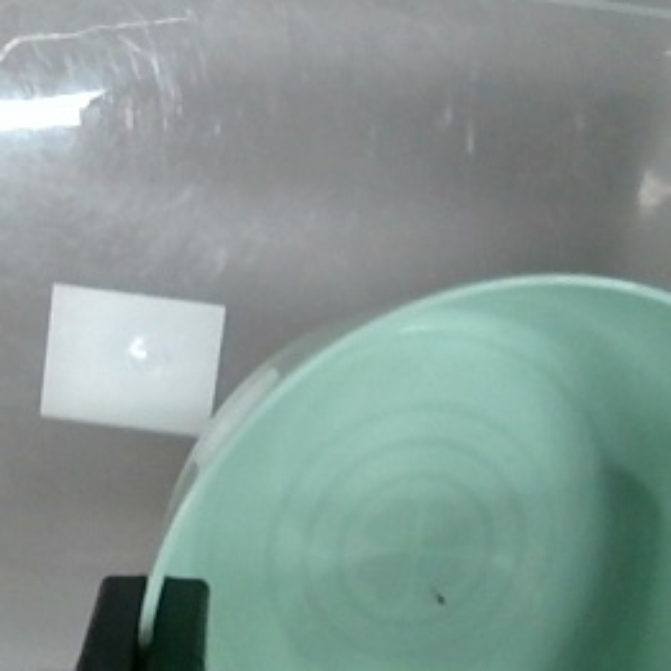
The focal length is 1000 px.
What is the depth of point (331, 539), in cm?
19.9
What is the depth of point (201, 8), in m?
0.243
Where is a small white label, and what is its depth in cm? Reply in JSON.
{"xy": [134, 359], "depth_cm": 25.9}
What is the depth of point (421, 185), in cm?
25.0
